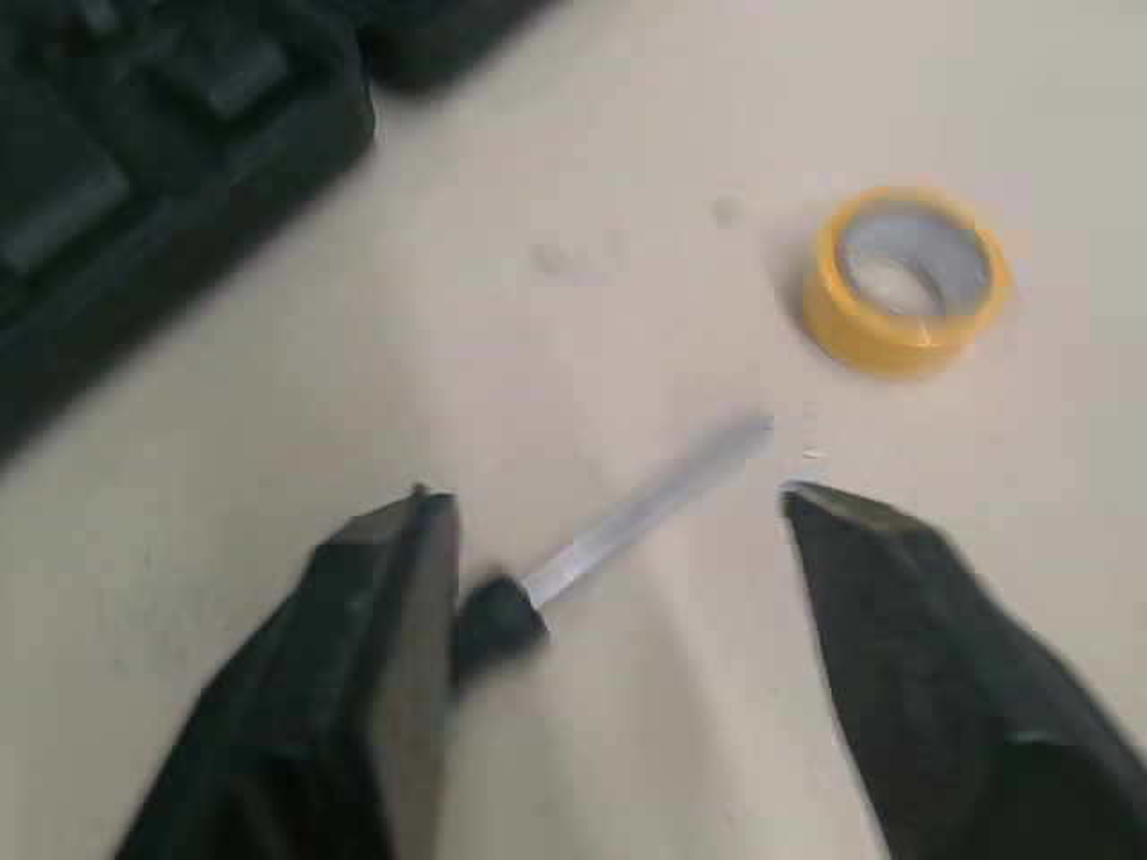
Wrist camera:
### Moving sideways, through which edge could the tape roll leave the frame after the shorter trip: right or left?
Right.

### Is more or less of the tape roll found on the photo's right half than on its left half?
More.

